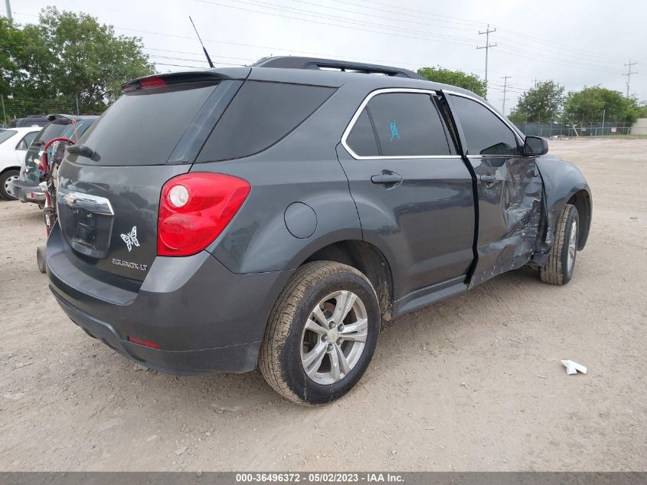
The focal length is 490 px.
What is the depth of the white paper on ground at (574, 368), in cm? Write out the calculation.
Endpoints: (560, 360), (587, 372)
True span ≈ 18.2 cm
Span in the image = √((587 - 560)² + (372 - 360)²) = 30 px
Distance from the camera = focal length · true span / span in the image = 490 · 18.2 / 30 = 297.3 cm
